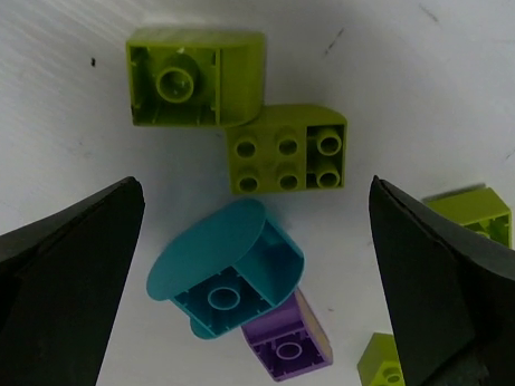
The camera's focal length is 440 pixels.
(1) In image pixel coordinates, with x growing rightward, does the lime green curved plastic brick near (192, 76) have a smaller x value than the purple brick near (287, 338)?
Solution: yes
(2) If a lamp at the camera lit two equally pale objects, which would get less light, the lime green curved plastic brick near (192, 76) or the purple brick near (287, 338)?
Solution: the purple brick
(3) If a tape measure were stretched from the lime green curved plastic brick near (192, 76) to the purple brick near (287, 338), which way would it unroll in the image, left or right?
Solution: right
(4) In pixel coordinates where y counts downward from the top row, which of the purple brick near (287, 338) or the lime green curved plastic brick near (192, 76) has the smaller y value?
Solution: the lime green curved plastic brick
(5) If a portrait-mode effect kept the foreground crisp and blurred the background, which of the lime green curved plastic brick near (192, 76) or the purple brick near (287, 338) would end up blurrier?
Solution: the purple brick
